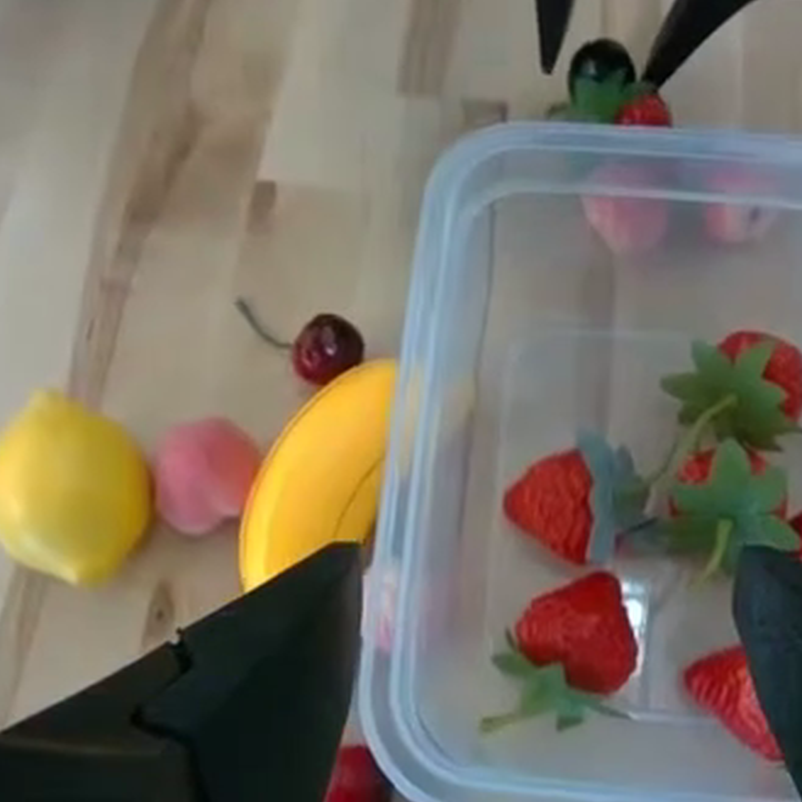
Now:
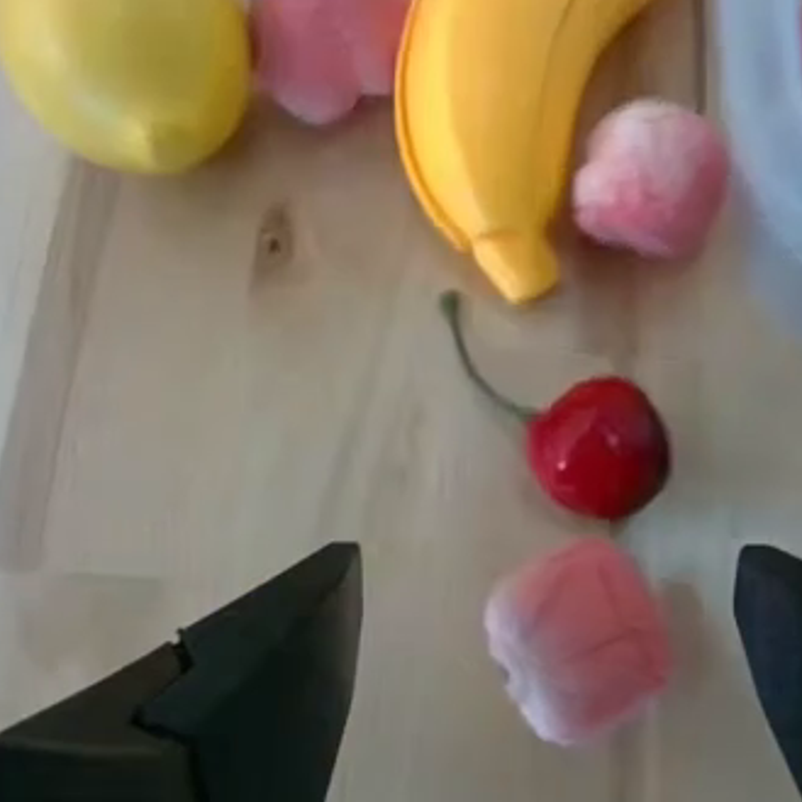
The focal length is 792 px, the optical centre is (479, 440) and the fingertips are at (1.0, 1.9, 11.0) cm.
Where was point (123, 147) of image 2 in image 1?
[55, 574]
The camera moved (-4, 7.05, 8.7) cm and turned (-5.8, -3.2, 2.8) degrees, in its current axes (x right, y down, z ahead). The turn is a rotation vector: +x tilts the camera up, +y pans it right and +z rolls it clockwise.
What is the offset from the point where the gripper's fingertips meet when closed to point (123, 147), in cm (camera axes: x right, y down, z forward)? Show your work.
Match in image 1: (55, 574)
Lens distortion: small
Without the rotation = (55, 574) rotated by (5.8, 3.2, -2.8) degrees = (120, 509)
Parallax in y = 509 − 147 = 362 px
Pixels from centre = 509 − 440 = 69 px
Depth = (focal length × move down − pixels from centre × move ahead) ÷ parallax = (792 × 7.05 − 69 × 8.7) ÷ 362 = (5583.6 − 600.3) ÷ 362 = 4983.3 ÷ 362 = 13.8 cm
Right of the camera = (x − centre x) × depth ÷ focal length = (123 − 479) × 13.8 ÷ 792 = -6.2 cm
Down from the camera = (y − centre y) × depth ÷ focal length = (147 − 440) × 13.8 ÷ 792 = -5.1 cm
From the fingertips = (right, down, depth) − fingertips = (-6.2, -5.1, 13.8) − (1.0, 1.9, 11.0) = (-7.2, -7.0, 2.8) cm
Would closing now pinch that exact spot? no
